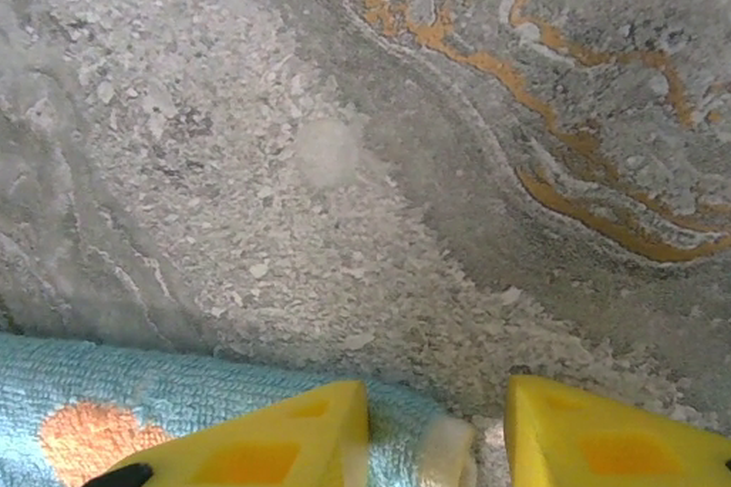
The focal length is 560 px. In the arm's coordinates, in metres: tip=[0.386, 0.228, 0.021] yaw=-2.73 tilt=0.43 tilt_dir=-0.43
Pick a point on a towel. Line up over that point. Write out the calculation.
Towel: at (64, 406)
Going straight down, the gripper lands at: (442, 395)
Gap right in the image: about -0.074 m
Gap up in the image: about -0.007 m
Image right, in the arm's axes = (cos(yaw), sin(yaw)) = (cos(-2.73), sin(-2.73)) = (-0.916, -0.400)
Image up, in the arm's axes = (-sin(yaw), cos(yaw)) = (0.400, -0.916)
Move = gap right * image right + gap up * image up = -0.074 * (-0.916, -0.400) + (-0.007) * (0.400, -0.916) = (0.065, 0.036) m
Goal = tip + move = (0.386, 0.228) + (0.065, 0.036) = (0.451, 0.264) m
Length of the move = sqrt(0.065^2 + 0.036^2) = 0.074 m
Already lined up (within 0.02 m)? 0.074 >= 0.02, so no
